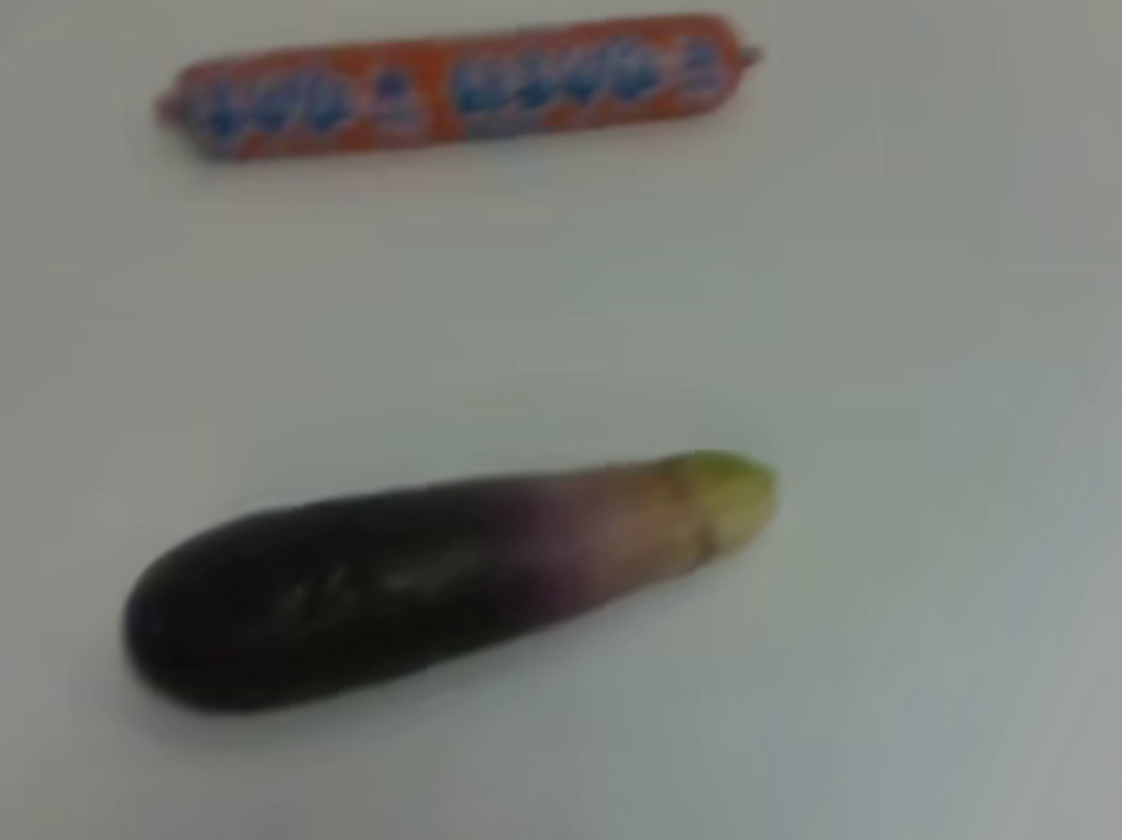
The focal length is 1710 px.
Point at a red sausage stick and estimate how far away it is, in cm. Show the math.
Pixel: (447, 85)
Endpoints: (157, 115), (755, 62)
Apparent size = √((755 - 157)² + (115 - 62)²) = 600 px
Actual size ≈ 18.4 cm
Distance from the camera = focal length · actual size / apparent size = 1710 · 18.4 / 600 = 52.4 cm
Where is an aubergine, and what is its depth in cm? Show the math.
Pixel: (436, 579)
Endpoints: (123, 638), (770, 515)
Apparent size = √((770 - 123)² + (638 - 515)²) = 659 px
Actual size ≈ 15.7 cm
Distance from the camera = focal length · actual size / apparent size = 1710 · 15.7 / 659 = 40.7 cm
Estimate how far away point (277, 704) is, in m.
0.41
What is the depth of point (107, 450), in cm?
46.4
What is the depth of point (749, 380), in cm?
47.6
